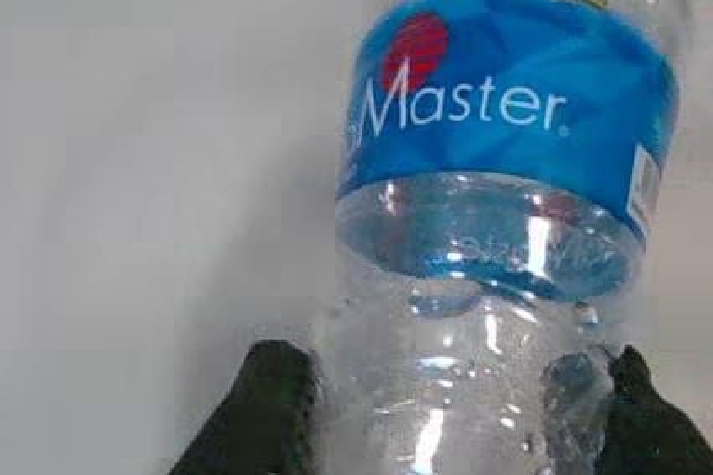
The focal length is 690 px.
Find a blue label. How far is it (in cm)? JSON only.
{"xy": [484, 74], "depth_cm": 8.9}
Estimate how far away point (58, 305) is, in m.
0.186
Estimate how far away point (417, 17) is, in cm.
9.6
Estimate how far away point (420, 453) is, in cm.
8.2
